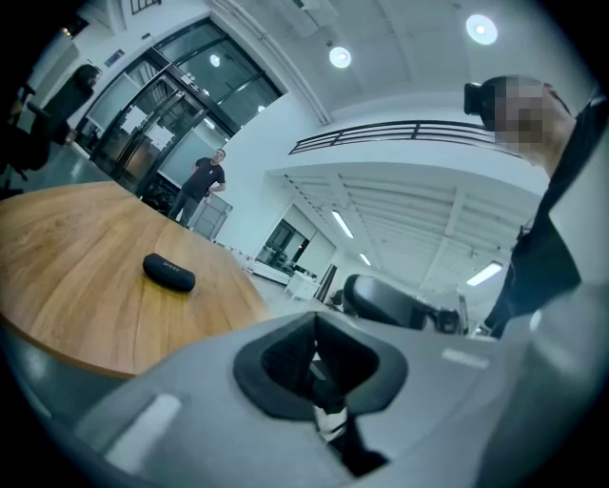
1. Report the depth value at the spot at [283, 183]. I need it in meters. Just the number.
3.411
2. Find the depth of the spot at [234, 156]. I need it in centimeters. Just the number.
256.6
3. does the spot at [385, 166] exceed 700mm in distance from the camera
yep
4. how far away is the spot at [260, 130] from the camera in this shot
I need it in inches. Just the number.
103.8
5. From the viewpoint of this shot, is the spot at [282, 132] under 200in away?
yep
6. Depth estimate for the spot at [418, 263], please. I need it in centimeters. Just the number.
278.9
